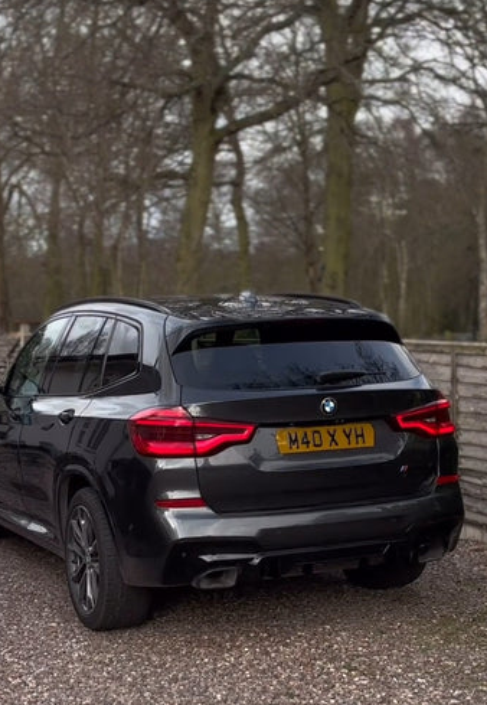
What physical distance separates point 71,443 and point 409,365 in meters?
1.85

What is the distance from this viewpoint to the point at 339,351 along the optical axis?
17.1 feet

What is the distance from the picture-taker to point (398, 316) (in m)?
43.0

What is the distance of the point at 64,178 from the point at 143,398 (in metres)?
14.2

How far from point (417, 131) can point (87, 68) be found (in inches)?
214

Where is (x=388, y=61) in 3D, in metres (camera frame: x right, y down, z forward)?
(2.18, -4.39, 15.76)

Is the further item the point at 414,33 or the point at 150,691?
the point at 414,33

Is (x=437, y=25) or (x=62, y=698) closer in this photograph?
(x=62, y=698)

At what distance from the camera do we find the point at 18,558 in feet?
23.6

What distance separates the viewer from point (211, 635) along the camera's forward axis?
523 cm

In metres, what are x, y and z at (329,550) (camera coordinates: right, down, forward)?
(0.40, 0.93, 4.88)

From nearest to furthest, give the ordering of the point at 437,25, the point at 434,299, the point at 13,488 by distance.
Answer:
1. the point at 13,488
2. the point at 437,25
3. the point at 434,299

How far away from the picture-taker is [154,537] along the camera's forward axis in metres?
4.81

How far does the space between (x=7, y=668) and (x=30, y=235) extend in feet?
95.0

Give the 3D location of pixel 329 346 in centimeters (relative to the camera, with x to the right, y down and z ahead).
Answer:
(43, -3, 521)

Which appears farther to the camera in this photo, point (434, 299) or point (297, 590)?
point (434, 299)

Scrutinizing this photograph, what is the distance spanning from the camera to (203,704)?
4262 mm

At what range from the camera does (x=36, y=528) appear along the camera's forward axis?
20.5 feet

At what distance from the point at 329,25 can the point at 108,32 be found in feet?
10.8

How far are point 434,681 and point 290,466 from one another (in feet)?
3.72

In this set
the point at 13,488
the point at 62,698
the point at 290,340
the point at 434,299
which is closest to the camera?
the point at 62,698

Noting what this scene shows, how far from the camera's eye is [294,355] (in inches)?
201

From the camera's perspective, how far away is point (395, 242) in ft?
134
